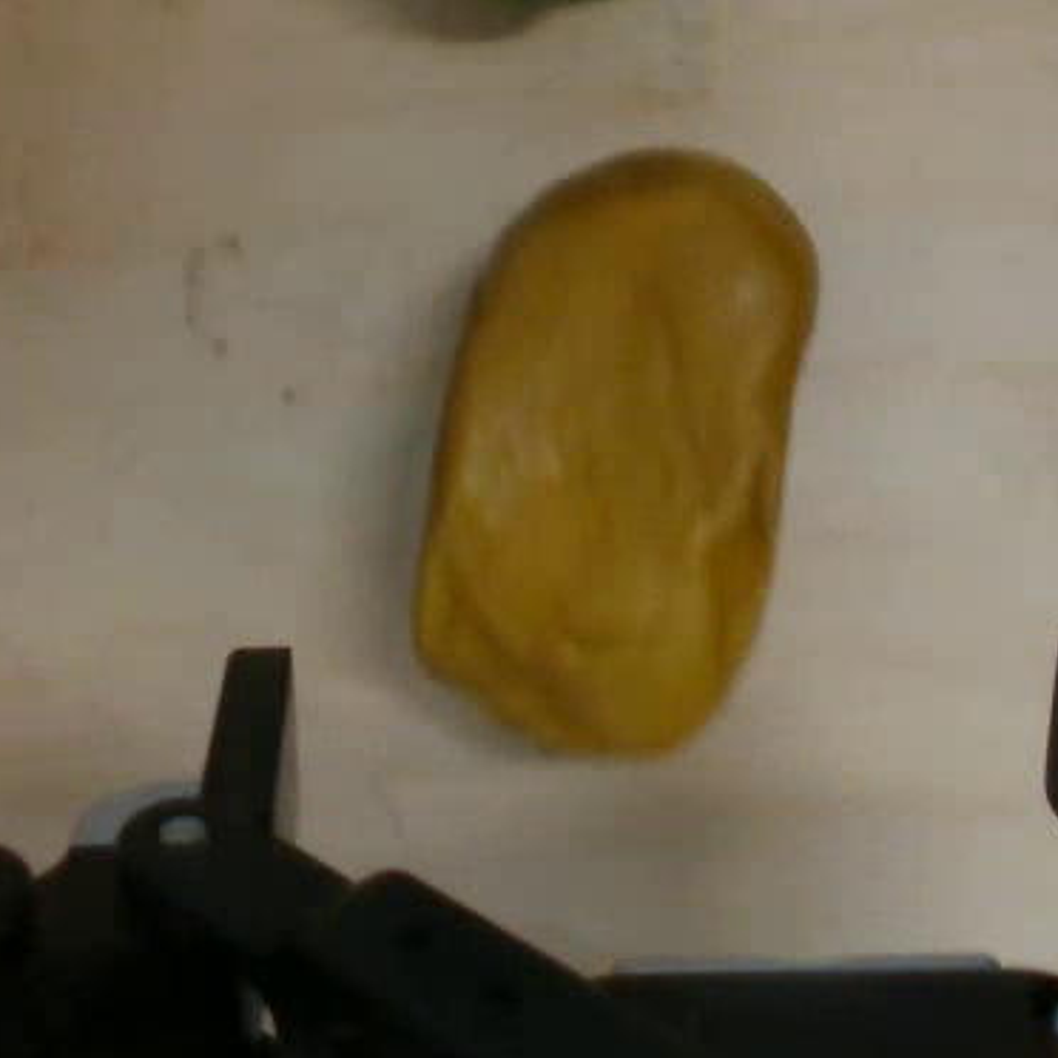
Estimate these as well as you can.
Edge to edge, how wide is the brown-yellow lumpy potato, in cm? Round it. 5 centimetres
Compute the real length of the brown-yellow lumpy potato. I need it in cm. Round it. 10 centimetres
